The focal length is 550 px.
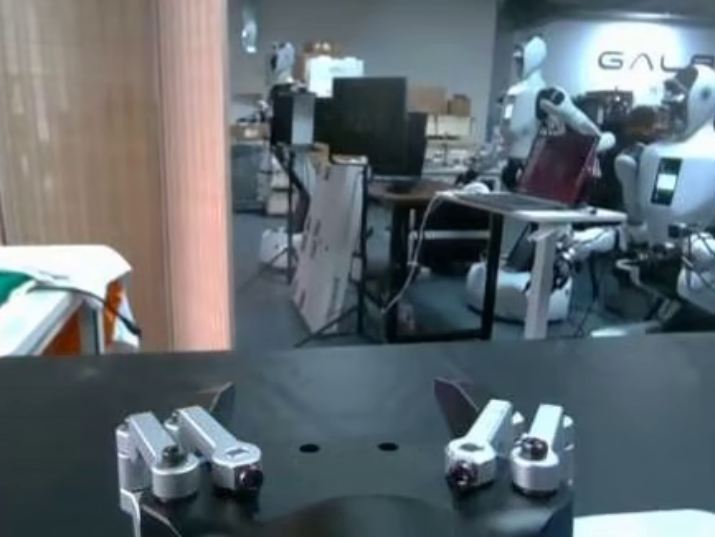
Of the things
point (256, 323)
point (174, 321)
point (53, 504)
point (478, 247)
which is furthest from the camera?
point (478, 247)

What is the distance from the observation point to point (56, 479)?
38.6 cm

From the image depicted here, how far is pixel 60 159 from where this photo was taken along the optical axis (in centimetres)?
159.5

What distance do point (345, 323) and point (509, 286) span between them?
0.906 m

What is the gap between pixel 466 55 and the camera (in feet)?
17.169

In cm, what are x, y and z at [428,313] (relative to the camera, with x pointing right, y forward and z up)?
(41.0, 322.7, -26.1)

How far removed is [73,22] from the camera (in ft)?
5.030

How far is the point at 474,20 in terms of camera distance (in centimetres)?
515.4

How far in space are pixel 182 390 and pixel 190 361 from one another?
0.064 meters

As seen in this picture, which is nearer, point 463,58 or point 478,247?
point 478,247

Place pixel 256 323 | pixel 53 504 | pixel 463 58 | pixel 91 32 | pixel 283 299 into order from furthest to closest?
pixel 463 58 > pixel 283 299 > pixel 256 323 > pixel 91 32 > pixel 53 504

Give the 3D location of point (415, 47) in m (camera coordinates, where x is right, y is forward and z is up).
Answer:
(0.543, 5.188, 2.101)

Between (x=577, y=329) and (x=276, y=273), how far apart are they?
6.447ft

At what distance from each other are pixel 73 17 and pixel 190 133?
0.489 metres

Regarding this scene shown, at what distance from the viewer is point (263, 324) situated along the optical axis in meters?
2.922

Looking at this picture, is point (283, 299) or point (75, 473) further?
point (283, 299)

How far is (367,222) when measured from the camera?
7.918 feet

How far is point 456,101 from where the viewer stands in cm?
528.6

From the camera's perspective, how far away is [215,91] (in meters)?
1.422

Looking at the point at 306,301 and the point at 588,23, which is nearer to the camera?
the point at 306,301

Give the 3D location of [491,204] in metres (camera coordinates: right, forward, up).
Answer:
(0.452, 1.888, 0.219)

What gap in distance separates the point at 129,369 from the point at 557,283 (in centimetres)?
185.7

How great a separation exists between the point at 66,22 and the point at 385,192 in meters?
1.403
